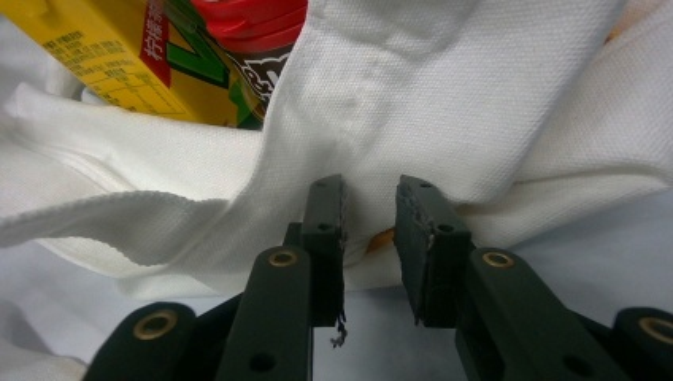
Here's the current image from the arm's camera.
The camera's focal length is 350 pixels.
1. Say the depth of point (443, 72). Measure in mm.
Roughly 88 millimetres from the viewpoint.
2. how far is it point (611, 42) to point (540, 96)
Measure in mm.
I'd say 27 millimetres.
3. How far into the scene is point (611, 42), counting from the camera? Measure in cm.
Point (611, 42) sits about 8.2 centimetres away.
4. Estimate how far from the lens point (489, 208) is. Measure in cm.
Close to 9.0 centimetres.
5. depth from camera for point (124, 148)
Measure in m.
The depth is 0.130 metres.
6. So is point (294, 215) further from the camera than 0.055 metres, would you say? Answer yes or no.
Yes
